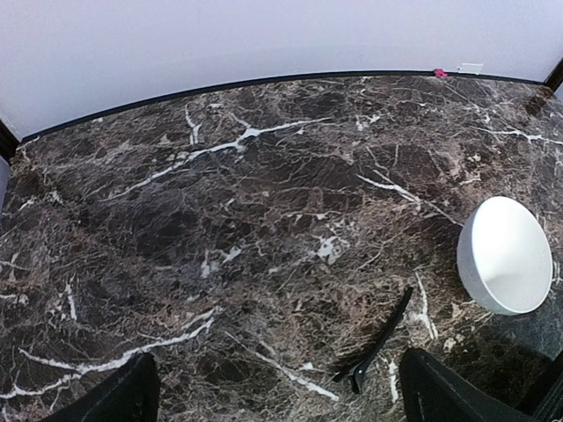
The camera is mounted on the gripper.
Q1. Estimate the offset from the camera to the slim black hair clip in centimetres, expressed along x right, y up, z forward.
A1. (9.3, -11.8, 24.4)

